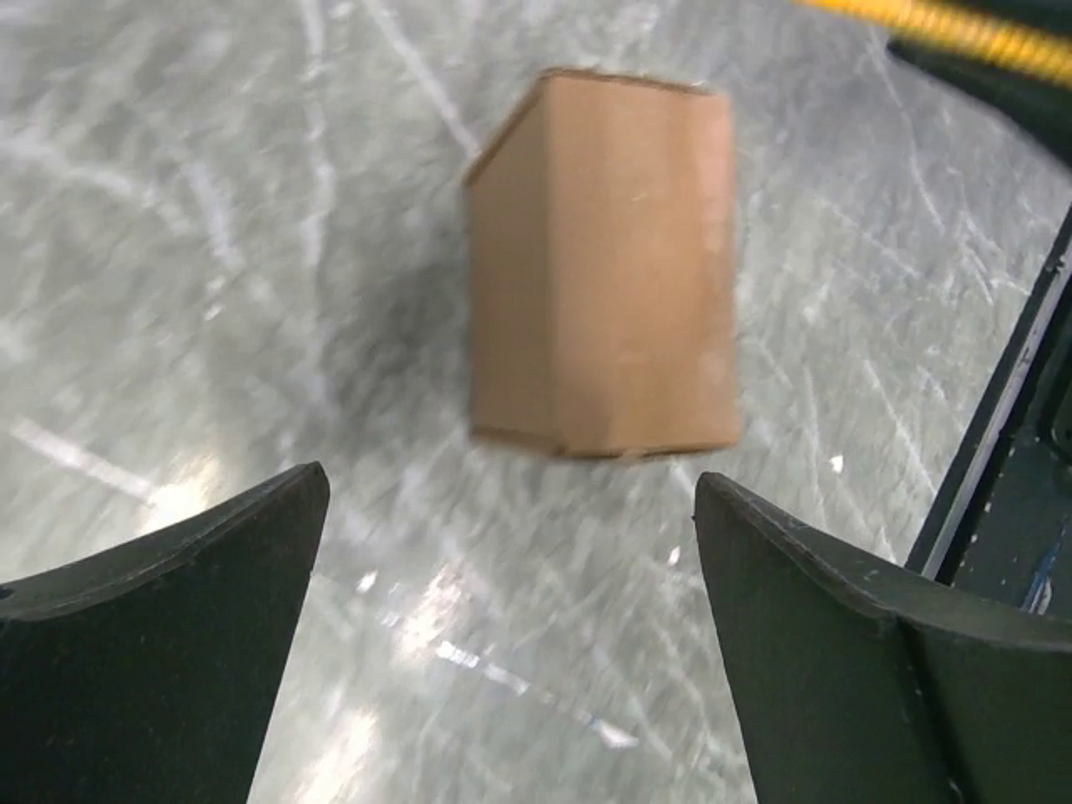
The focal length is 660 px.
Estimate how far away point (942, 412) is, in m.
0.370
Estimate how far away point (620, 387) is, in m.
0.189
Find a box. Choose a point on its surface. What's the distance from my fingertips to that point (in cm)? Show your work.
Where the fingertips would meet: pixel (507, 484), depth ≈ 14.9 cm
Box: pixel (600, 191), depth ≈ 18.6 cm
Forward = object depth - fingertip depth = 18.6 - 14.9 = 3.7 cm
Right of the fingertips ≈ 2.5 cm
Down from the fingertips ≈ -7.9 cm
Distance = √(forward² + right² + down²) = √(3.7² + 2.5² + (-7.9)²) = 9.1 cm
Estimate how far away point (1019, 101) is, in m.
0.190
